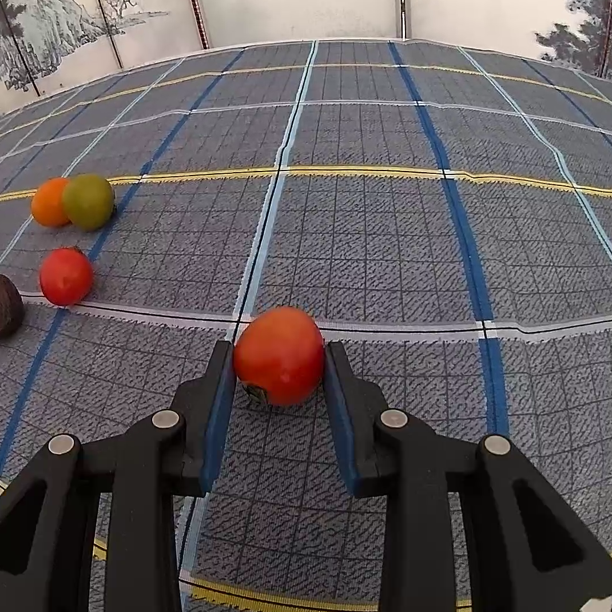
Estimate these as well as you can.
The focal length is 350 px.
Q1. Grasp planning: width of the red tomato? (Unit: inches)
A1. Approximately 1 inch.

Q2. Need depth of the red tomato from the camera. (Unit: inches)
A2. Approximately 4 inches.

